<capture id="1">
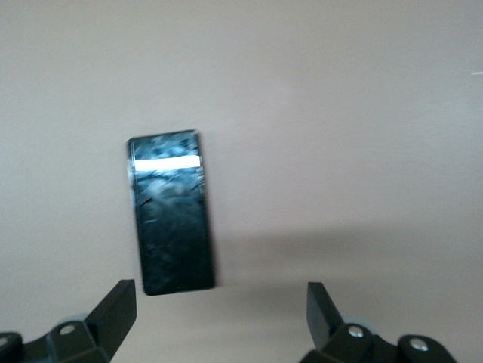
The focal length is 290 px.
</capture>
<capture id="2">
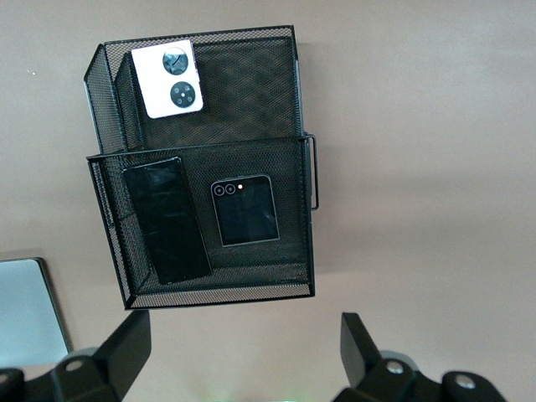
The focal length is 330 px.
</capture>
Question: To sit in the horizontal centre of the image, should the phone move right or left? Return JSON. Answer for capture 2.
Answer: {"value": "right"}

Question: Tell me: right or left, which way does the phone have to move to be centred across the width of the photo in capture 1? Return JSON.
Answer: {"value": "right"}

